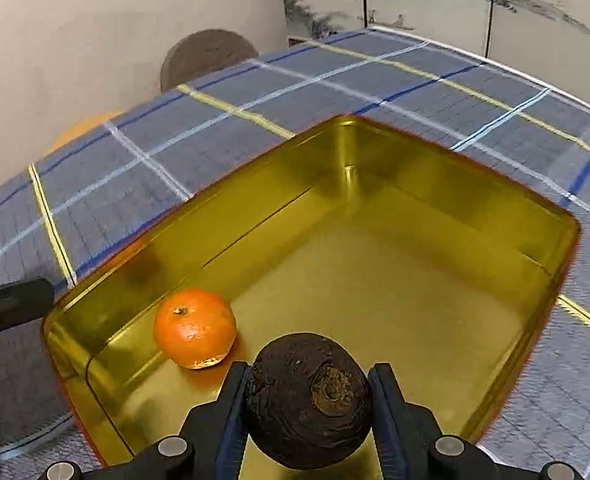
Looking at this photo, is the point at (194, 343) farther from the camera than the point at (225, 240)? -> no
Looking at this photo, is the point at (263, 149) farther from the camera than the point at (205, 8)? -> no
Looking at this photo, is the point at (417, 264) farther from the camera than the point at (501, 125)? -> no
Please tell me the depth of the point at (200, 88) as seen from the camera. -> The point at (200, 88) has a depth from the camera of 45.7 cm.
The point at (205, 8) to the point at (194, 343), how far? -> The straight-line distance between the point at (205, 8) and the point at (194, 343) is 166.3 cm.
